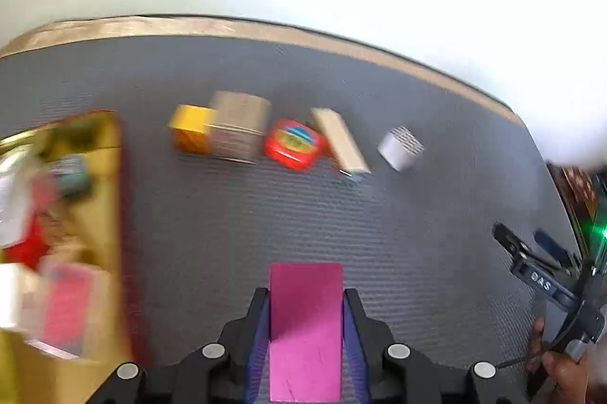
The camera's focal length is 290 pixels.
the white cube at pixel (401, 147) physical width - 4.2 centimetres
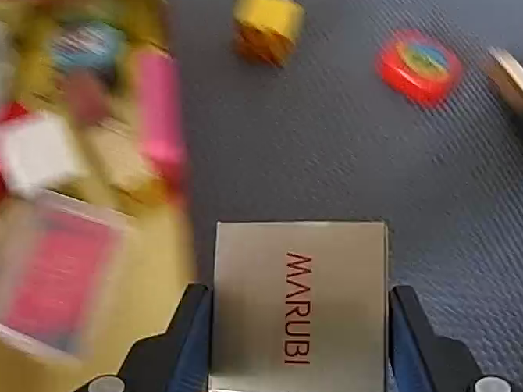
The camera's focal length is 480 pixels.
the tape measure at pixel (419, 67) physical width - 5.3 centimetres
